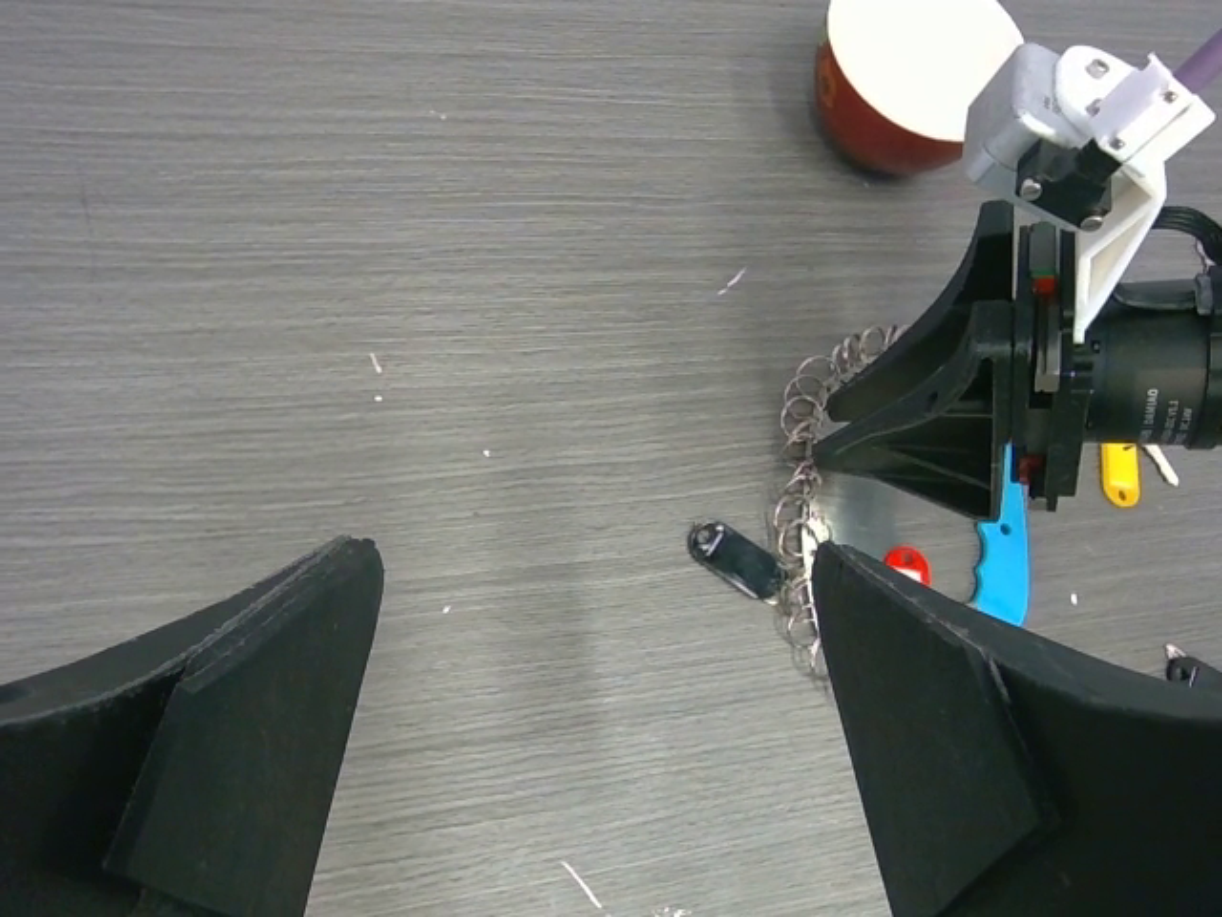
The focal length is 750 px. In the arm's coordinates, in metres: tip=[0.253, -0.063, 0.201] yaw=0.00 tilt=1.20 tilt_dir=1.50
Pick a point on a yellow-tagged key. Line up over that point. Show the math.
Yellow-tagged key: pixel (1127, 472)
Going straight down, the gripper lands at: (526, 637)
Error right in the image: about 0.322 m
Error up in the image: about 0.089 m
Image right, in the arm's axes = (cos(yaw), sin(yaw)) = (cos(0.00), sin(0.00)) = (1.000, 0.000)
Image up, in the arm's axes = (-sin(yaw), cos(yaw)) = (0.000, 1.000)
Move = error right * image right + error up * image up = 0.322 * (1.000, 0.000) + 0.089 * (0.000, 1.000) = (0.322, 0.089) m
Goal = tip + move = (0.253, -0.063) + (0.322, 0.089) = (0.575, 0.026) m
Length of the move = sqrt(0.322^2 + 0.089^2) = 0.334 m
Lined up already (within 0.02 m)? 0.334 >= 0.02, so no
